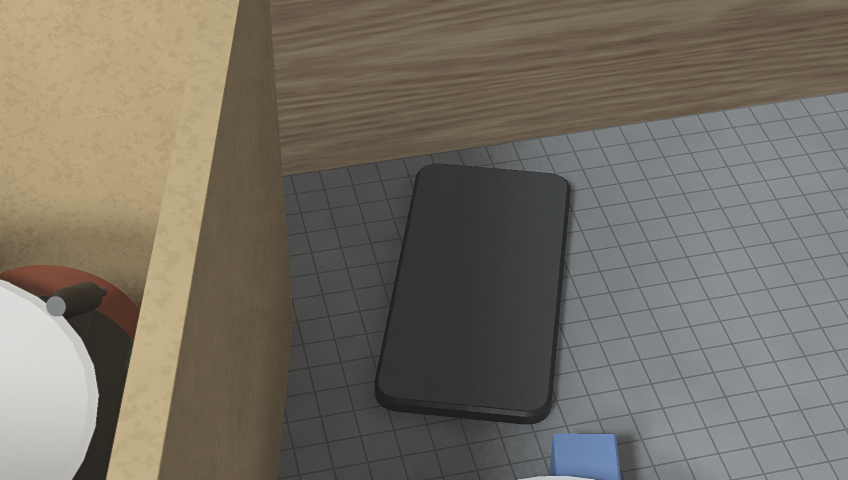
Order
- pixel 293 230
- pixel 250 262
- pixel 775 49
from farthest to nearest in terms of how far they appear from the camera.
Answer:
pixel 775 49
pixel 293 230
pixel 250 262

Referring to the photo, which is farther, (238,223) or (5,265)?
(5,265)

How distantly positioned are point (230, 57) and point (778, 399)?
307mm

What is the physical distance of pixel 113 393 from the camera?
20.48 inches

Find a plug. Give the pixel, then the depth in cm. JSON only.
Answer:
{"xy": [75, 299], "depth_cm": 49.6}

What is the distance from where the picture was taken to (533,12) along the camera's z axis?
200.2cm

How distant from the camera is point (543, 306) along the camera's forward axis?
2.244 ft

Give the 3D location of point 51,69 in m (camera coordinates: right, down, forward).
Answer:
(-0.139, -0.064, 0.582)

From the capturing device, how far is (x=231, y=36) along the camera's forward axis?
0.470 meters

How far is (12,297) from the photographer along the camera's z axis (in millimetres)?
501

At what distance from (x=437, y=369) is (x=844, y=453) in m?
0.171

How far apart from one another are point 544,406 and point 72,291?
22.4 cm

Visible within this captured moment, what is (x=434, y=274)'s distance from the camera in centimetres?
69.8

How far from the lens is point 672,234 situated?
0.730 m

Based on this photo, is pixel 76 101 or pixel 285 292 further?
pixel 285 292

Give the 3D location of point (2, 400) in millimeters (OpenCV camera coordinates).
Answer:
(-132, 50, 485)

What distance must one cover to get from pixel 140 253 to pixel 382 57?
1.306m

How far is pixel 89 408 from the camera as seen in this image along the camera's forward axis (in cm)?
45.8
